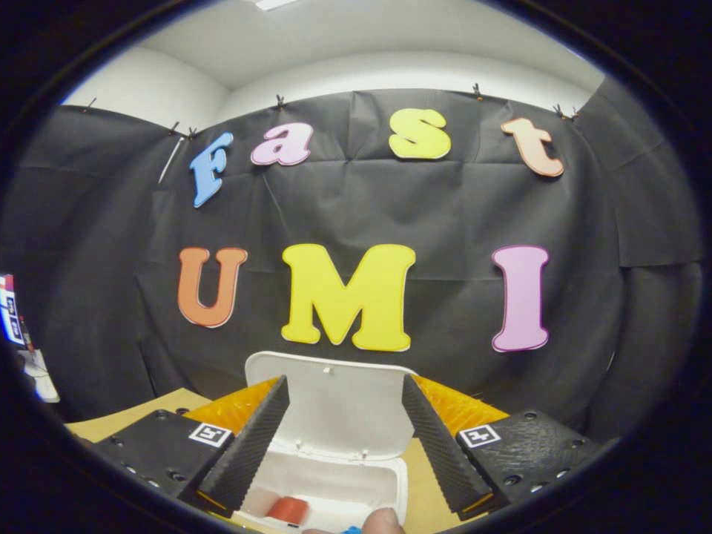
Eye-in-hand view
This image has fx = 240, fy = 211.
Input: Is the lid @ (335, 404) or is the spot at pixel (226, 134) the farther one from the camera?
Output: spot at pixel (226, 134)
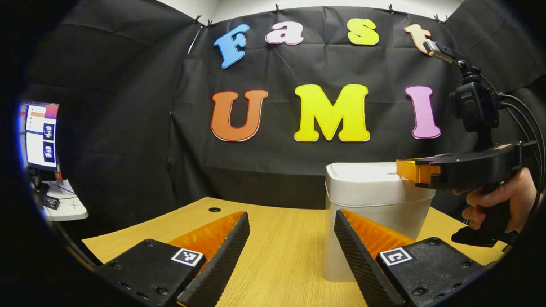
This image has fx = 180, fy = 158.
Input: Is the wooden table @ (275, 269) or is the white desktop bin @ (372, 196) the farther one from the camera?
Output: wooden table
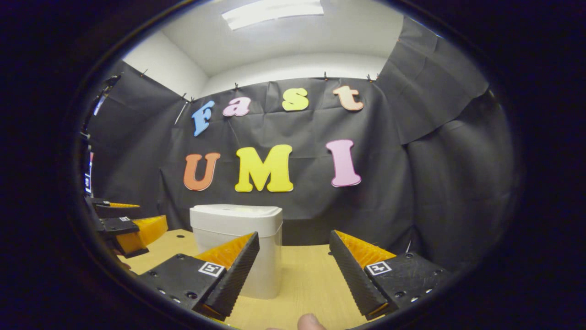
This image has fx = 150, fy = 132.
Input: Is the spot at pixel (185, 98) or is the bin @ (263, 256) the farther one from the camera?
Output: spot at pixel (185, 98)
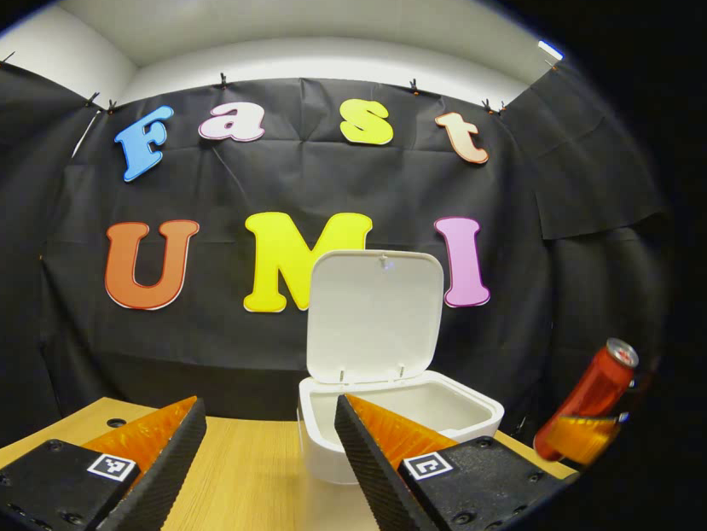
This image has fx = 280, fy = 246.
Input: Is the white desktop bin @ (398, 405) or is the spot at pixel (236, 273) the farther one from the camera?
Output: spot at pixel (236, 273)
